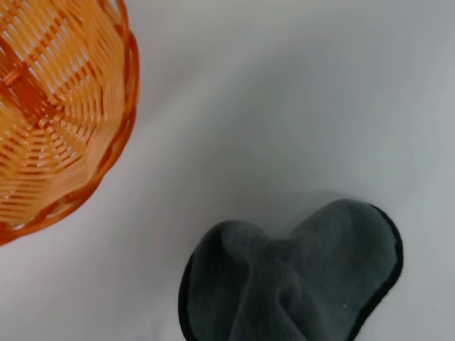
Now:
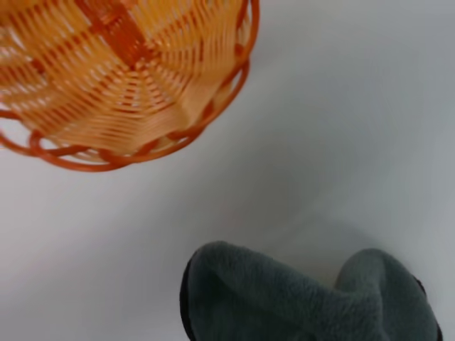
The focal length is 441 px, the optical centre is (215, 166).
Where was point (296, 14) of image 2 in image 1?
[215, 33]
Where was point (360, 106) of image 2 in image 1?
[286, 111]
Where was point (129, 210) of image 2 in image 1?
[84, 242]
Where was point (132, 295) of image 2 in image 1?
[98, 323]
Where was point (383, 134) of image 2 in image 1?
[311, 134]
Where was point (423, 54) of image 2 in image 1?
[337, 54]
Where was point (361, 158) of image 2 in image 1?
[294, 159]
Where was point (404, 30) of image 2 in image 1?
[317, 34]
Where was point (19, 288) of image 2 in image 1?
out of view
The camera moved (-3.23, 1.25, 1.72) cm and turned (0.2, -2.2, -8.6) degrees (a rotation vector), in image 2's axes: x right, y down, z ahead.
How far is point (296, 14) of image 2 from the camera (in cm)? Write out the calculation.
In image 1: (215, 33)
Lens distortion: small
Without the rotation = (215, 33) rotated by (-0.2, 2.2, 8.6) degrees = (252, 37)
Disparity in x = 252 − 296 = -44 px
Pixels from centre = 252 − 215 = 37 px
Depth = (focal length × move right − pixels from centre × move ahead) ÷ disparity = (441 × (-3.23) − 37 × 1.72) ÷ (-44) = (-1424.43 − 63.64) ÷ (-44) = -1488.07 ÷ (-44) = 33.8 cm
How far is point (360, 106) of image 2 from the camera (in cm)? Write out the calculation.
In image 1: (286, 111)
Lens distortion: small
Without the rotation = (286, 111) rotated by (-0.2, 2.2, 8.6) degrees = (311, 125)
Disparity in x = 311 − 360 = -49 px
Pixels from centre = 311 − 215 = 96 px
Depth = (focal length × move right − pixels from centre × move ahead) ÷ disparity = (441 × (-3.23) − 96 × 1.72) ÷ (-49) = (-1424.43 − 165.12) ÷ (-49) = -1589.55 ÷ (-49) = 32.4 cm
